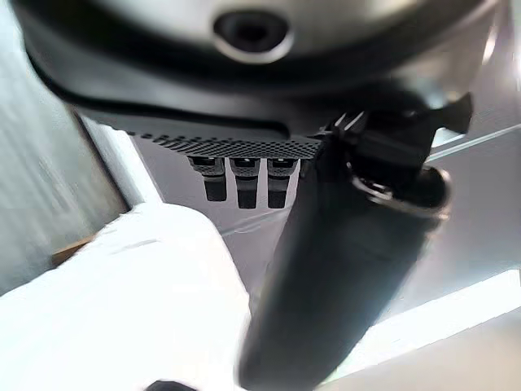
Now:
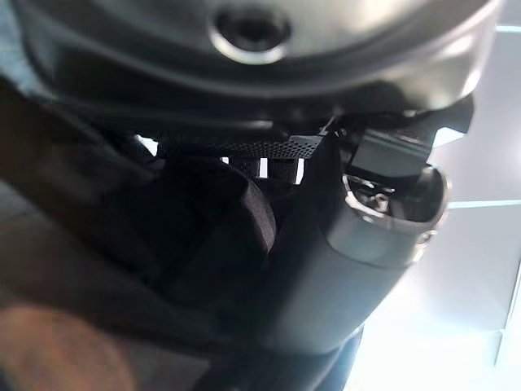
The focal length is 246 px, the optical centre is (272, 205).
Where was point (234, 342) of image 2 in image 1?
out of view
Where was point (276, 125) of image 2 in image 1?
on the gripper
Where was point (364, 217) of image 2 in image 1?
moved
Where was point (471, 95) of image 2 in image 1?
on the gripper
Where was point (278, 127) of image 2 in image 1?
on the gripper
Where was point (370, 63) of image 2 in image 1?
on the gripper
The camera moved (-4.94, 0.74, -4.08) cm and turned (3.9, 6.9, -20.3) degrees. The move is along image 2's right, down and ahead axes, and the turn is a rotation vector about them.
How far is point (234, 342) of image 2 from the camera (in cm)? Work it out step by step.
In image 1: out of view, so can't triangulate
Depth ≈ 8.2 cm
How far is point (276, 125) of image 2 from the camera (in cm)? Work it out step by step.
In image 1: it moves with the camera, so can't triangulate
Depth ≈ 6.5 cm
